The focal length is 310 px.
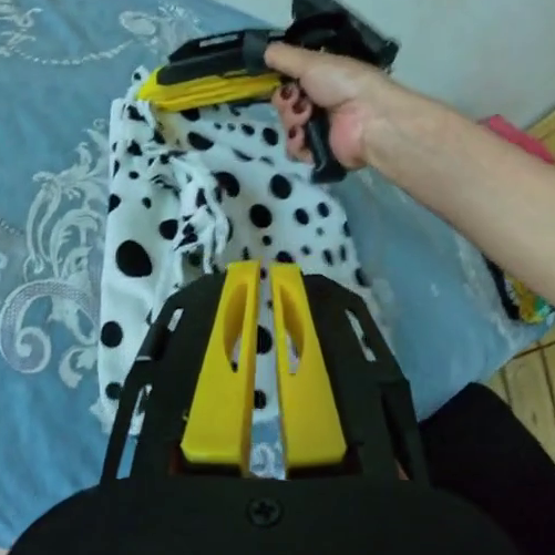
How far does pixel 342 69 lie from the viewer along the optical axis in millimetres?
180

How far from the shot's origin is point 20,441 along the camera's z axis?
15.0 cm

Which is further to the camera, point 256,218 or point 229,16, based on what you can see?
point 229,16

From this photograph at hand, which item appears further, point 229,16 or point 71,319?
point 229,16

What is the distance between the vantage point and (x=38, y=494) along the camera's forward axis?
0.458 ft

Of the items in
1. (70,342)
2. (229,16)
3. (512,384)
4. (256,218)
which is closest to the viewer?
(70,342)

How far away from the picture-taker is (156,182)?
0.276 meters

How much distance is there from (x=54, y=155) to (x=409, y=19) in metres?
1.250

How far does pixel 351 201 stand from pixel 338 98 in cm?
35.1

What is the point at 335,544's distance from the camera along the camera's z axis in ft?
0.136

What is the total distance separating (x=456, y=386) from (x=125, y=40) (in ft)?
2.728

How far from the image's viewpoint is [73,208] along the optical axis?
25.1 cm

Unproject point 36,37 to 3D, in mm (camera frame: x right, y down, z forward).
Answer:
(-369, -372, 300)

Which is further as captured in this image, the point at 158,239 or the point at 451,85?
the point at 451,85

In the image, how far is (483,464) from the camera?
0.356 m

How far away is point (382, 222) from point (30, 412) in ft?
1.895

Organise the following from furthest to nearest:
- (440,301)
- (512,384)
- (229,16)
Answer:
(512,384) > (229,16) > (440,301)

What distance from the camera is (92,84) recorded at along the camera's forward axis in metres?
0.327

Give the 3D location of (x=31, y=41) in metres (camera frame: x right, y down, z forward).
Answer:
(-0.367, -0.356, 0.292)

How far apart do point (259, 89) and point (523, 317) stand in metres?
0.947

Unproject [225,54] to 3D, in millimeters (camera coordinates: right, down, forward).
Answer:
(-40, -178, 210)

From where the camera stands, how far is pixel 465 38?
3.068 ft

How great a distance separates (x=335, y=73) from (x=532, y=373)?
6.717 ft
